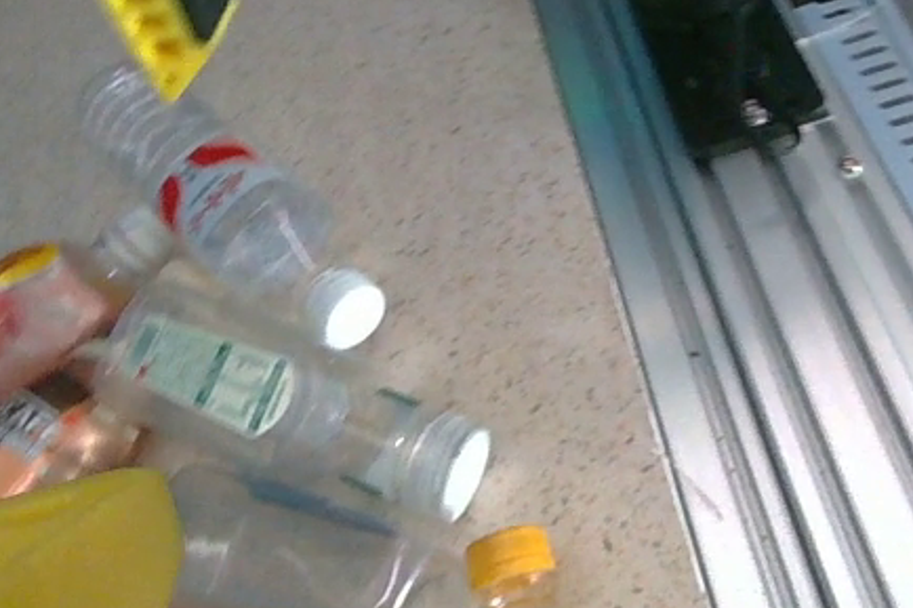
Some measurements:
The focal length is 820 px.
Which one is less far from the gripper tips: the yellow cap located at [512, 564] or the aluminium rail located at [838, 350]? yellow cap
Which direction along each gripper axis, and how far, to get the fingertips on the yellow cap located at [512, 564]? left by 21 mm / down by 156 mm / forward by 125 mm
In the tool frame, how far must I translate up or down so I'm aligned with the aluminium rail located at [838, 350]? down by 124 mm
